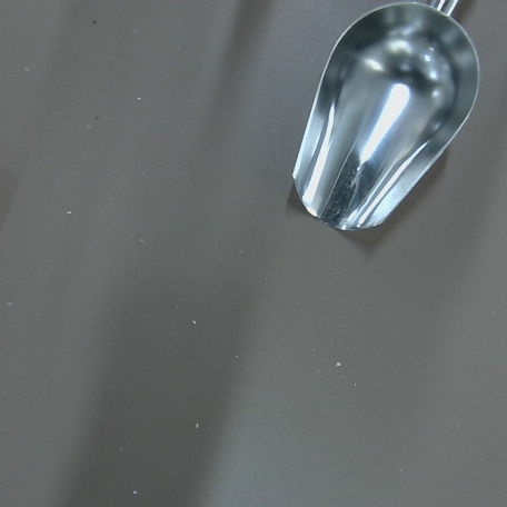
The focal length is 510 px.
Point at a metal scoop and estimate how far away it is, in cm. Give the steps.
Position in the image: (398, 89)
Opposite edges: (320, 83), (453, 137)
Size in the image = √((453 − 320)² + (137 − 83)²) = 144 px
Real size ≈ 9.3 cm
Depth = focal length × real size / size in the image = 510 × 9.3 / 144 = 32.9 cm
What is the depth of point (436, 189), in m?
0.364
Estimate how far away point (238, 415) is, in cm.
34.9
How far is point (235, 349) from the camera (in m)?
0.354
